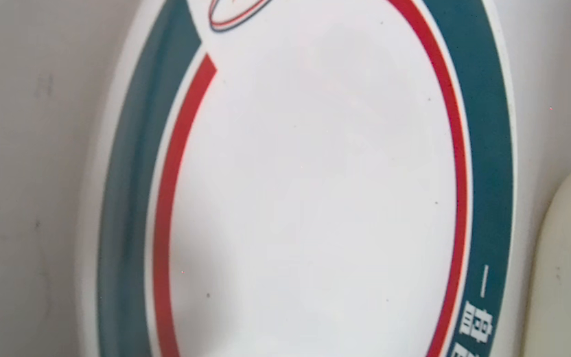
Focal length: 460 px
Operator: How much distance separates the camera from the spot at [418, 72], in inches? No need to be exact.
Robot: 7 inches
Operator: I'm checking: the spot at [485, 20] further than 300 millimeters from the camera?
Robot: no
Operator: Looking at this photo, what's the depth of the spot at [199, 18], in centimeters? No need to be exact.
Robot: 9 centimeters
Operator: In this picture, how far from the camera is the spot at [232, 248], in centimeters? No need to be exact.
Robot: 11 centimeters
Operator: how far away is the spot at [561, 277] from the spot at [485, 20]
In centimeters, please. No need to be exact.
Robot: 14 centimeters
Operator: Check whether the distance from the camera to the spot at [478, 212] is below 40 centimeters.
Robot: yes
